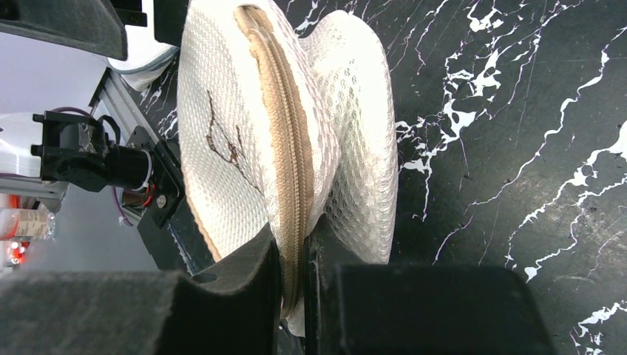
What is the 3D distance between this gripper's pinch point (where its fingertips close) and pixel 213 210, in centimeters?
7.7

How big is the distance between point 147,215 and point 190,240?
11.6 centimetres

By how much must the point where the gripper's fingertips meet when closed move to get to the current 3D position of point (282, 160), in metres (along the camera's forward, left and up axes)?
(-0.048, 0.002, 0.023)

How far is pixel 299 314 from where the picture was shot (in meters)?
0.119

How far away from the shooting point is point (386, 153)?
12.0 centimetres

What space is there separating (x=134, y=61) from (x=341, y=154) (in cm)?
50.9

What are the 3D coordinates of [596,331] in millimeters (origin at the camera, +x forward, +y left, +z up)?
(193, -171, -91)

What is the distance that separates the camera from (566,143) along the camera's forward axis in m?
0.217

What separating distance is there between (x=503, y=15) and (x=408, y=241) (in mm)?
198

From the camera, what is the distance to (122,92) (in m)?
0.627

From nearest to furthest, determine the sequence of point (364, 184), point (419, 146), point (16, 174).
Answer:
1. point (364, 184)
2. point (419, 146)
3. point (16, 174)

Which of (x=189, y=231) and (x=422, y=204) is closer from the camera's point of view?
(x=422, y=204)

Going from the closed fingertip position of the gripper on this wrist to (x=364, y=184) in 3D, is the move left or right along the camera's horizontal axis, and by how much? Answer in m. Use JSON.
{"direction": "right", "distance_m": 0.028}

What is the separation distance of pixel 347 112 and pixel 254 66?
0.040 meters

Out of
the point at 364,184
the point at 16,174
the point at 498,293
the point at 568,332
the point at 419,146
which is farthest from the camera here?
the point at 16,174

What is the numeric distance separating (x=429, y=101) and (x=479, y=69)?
4.5cm

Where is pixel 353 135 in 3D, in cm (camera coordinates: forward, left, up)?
(12.4, -1.5, 1.7)

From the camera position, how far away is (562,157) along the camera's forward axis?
0.217m

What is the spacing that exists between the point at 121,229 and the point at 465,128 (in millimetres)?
538

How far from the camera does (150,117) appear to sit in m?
0.545

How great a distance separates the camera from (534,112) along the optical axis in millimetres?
231

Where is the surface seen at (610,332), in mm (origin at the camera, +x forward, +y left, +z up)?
(189, -176, -90)

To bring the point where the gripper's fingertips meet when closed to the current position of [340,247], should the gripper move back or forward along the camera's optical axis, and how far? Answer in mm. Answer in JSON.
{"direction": "back", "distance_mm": 52}

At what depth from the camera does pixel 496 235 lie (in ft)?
0.756

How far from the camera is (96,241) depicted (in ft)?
1.896

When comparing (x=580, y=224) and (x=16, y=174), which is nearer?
(x=580, y=224)
